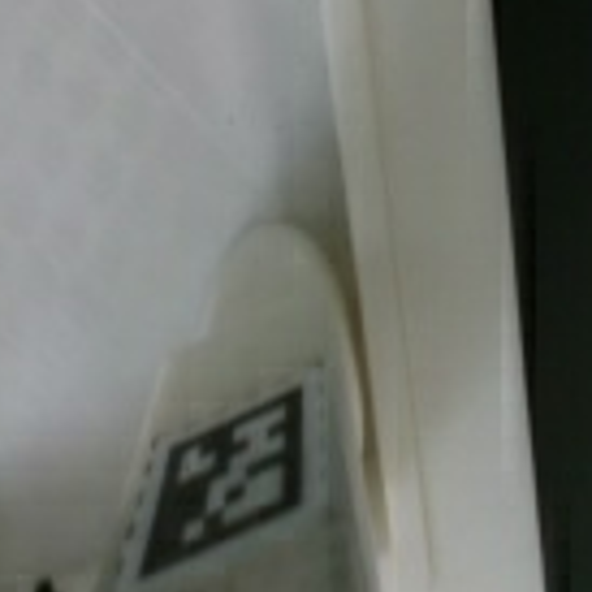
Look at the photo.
the leg at 244,486 vs point 101,559 nearer: The leg at 244,486
d(the leg at 244,486, point 533,321): 3.5 inches
viewer distance to point 84,144: 5.7 inches
